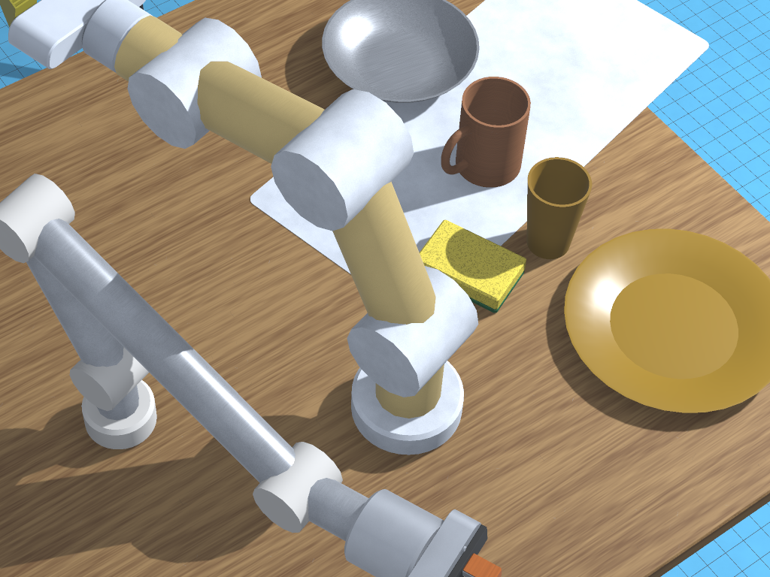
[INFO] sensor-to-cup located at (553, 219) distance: 1.72 metres
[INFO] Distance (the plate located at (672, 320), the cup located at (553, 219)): 0.17 metres
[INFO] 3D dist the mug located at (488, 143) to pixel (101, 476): 0.55 metres
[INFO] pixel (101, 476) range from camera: 1.61 metres
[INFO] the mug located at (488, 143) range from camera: 1.79 metres
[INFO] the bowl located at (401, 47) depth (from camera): 1.97 metres
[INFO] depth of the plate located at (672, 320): 1.74 metres
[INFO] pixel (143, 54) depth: 1.53 metres
